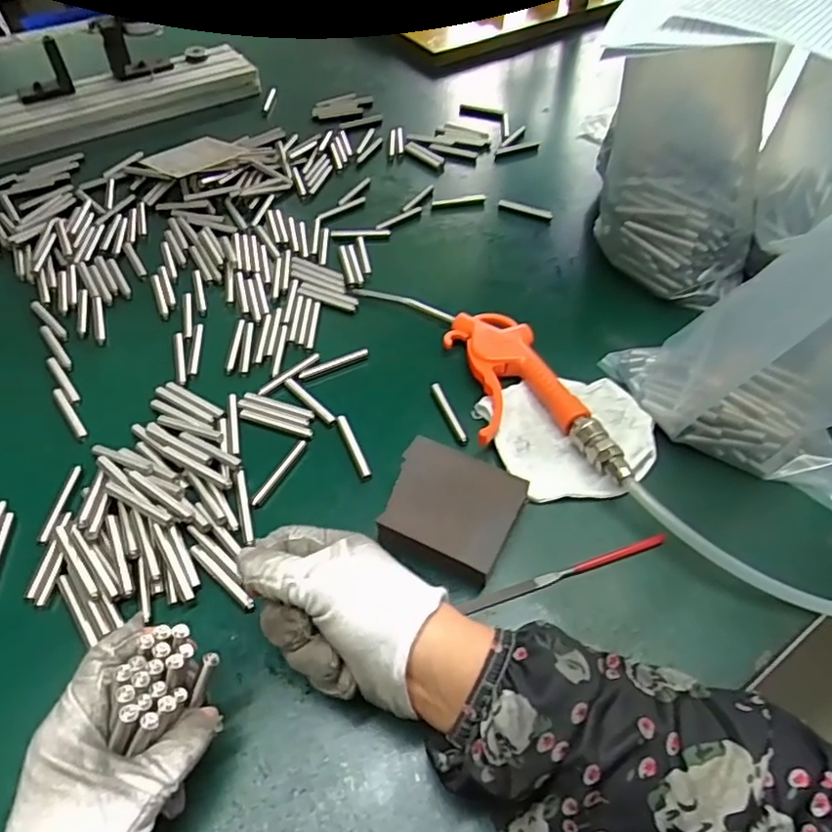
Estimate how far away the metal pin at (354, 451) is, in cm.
43.1
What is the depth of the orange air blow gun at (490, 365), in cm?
46.7
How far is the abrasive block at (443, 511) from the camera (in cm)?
38.6
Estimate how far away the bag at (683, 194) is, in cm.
48.7
